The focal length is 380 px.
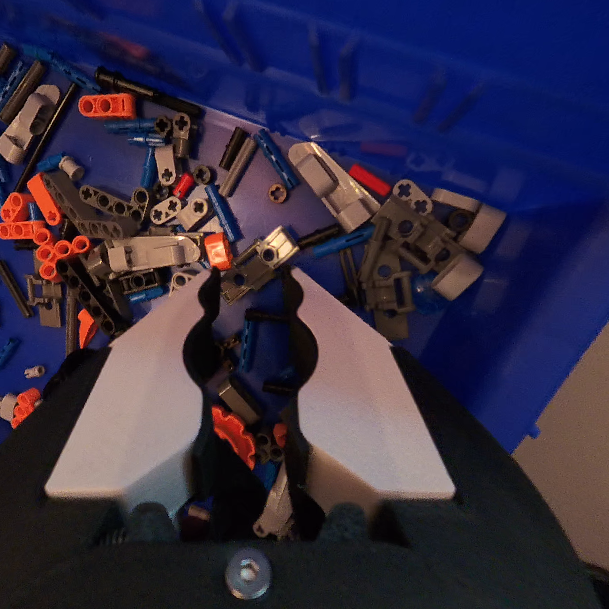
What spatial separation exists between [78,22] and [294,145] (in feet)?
0.248

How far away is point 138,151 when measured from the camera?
0.149m

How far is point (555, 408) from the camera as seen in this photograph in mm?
158

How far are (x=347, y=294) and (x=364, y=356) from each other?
61 millimetres

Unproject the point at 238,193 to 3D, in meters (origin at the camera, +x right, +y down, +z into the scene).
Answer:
(-0.028, -0.045, 0.150)

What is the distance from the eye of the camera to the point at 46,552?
4.9 cm

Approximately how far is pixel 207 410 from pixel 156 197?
11.1 centimetres

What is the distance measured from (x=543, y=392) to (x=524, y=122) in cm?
6.5

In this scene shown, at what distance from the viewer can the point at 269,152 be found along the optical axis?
5.52 inches

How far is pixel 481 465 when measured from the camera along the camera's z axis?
0.071 meters

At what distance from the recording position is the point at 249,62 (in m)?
0.090

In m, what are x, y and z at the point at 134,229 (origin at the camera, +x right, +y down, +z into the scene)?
(-0.071, -0.031, 0.146)

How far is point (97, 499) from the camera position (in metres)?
0.057

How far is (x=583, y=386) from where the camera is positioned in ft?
0.509

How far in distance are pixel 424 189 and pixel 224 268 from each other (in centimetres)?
7.9

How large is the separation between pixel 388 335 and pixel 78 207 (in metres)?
0.140

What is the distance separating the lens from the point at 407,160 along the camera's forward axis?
0.122 m

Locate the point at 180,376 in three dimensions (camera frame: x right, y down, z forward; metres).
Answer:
(-0.029, 0.016, 0.082)
